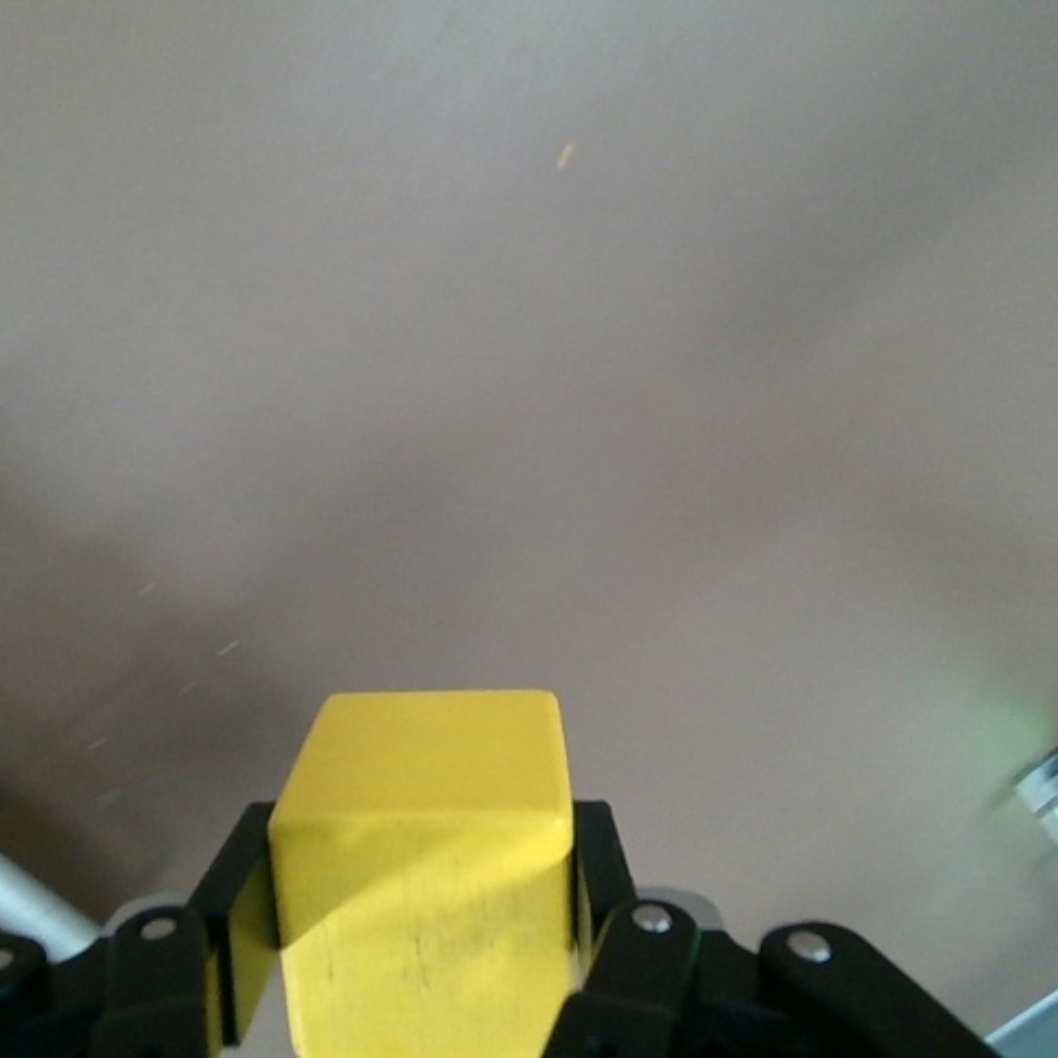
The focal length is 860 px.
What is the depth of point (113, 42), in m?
0.372
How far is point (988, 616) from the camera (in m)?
0.524
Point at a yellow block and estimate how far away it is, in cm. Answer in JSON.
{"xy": [422, 816], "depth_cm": 13.4}
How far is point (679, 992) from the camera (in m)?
0.098
